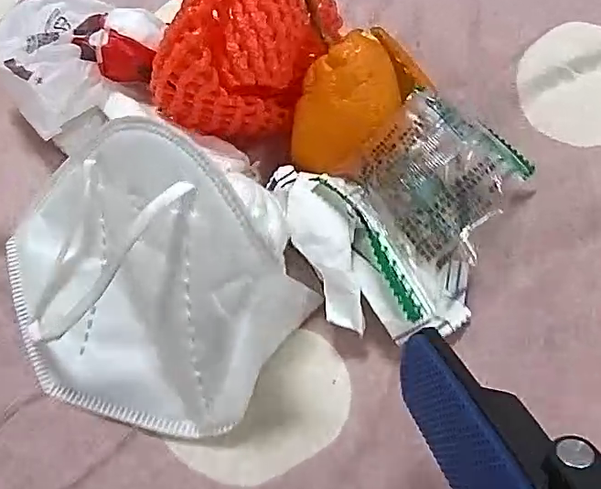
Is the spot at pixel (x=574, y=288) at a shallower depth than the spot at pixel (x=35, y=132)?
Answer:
Yes.
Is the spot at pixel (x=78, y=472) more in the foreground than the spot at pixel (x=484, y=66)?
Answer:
Yes.
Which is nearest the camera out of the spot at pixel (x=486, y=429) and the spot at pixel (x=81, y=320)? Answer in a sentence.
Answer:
Weighing the spot at pixel (x=486, y=429) against the spot at pixel (x=81, y=320) for camera distance, the nearer is the spot at pixel (x=486, y=429).
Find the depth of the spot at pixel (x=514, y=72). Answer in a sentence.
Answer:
The estimated depth of the spot at pixel (x=514, y=72) from the camera is 22.4cm.
